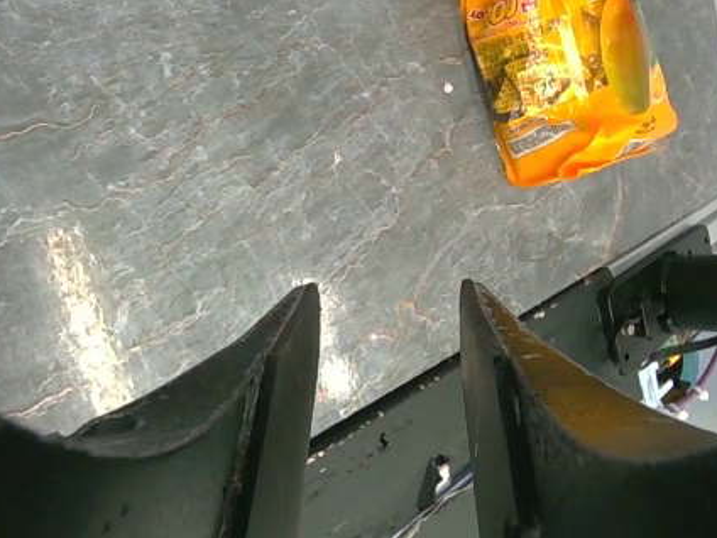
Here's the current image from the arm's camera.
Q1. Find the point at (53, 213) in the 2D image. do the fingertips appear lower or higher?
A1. lower

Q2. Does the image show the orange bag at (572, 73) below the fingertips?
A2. no

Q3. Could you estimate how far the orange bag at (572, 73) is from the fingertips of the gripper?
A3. 0.283 metres

